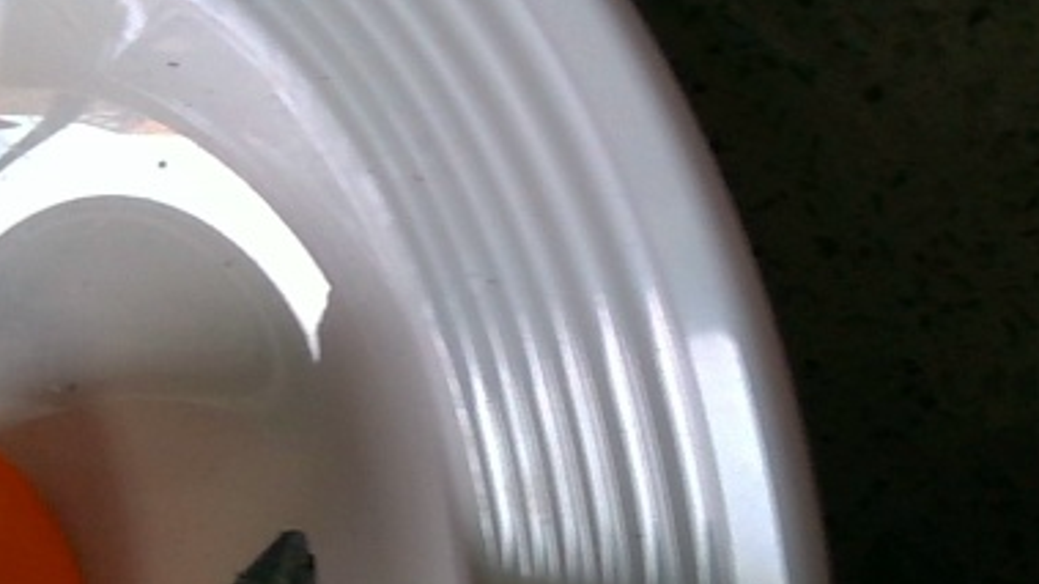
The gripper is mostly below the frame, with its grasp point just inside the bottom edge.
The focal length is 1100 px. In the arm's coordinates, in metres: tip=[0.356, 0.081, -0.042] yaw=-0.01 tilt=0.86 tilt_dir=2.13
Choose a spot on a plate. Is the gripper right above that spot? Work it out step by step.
Plate: at (135, 94)
Where the gripper would land: (585, 570)
Gap right in the picture ~ -0.056 m
Gap up in the picture ~ 0.053 m
Picture right, in the arm's axes = (cos(yaw), sin(yaw)) = (cos(-0.01), sin(-0.01)) = (1.000, -0.010)
Picture up, in the arm's axes = (-sin(yaw), cos(yaw)) = (0.010, 1.000)
Move = gap right * picture right + gap up * picture up = -0.056 * (1.000, -0.010) + 0.053 * (0.010, 1.000) = (-0.055, 0.054) m
Target = tip + move = (0.356, 0.081) + (-0.055, 0.054) = (0.301, 0.135) m
Distance to move = sqrt((-0.055)**2 + 0.054**2) = 0.077 m
Lined up (within 0.02 m)? 0.077 >= 0.02, so no
